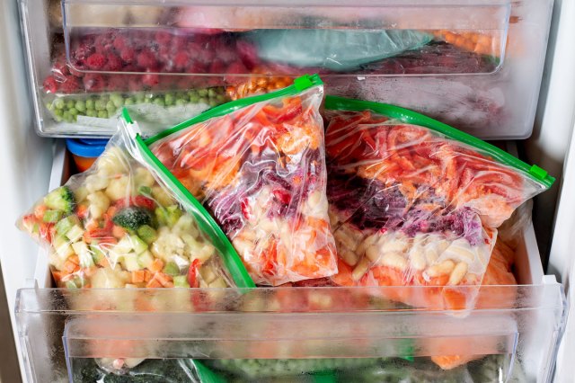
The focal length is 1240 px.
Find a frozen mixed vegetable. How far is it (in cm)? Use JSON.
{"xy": [418, 201], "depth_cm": 106.6}
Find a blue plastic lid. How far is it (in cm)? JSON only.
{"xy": [86, 146], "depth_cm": 113.4}
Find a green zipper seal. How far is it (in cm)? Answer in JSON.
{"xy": [442, 129], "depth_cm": 109.3}
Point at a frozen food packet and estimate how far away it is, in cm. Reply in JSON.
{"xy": [130, 231], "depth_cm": 101.1}
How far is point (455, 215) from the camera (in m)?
1.056
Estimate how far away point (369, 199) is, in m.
1.074
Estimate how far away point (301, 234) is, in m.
1.021
